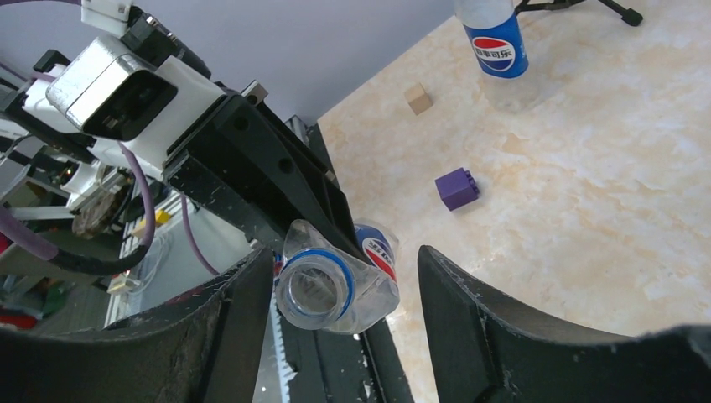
Prompt: How distant is the bottle at (495,39) from the gripper fingertips?
Options: 218 millimeters | 138 millimeters | 87 millimeters | 344 millimeters
Response: 344 millimeters

Prompt: What is the separation between the fingertips and the purple cube?
Options: 168 millimeters | 313 millimeters
Response: 313 millimeters

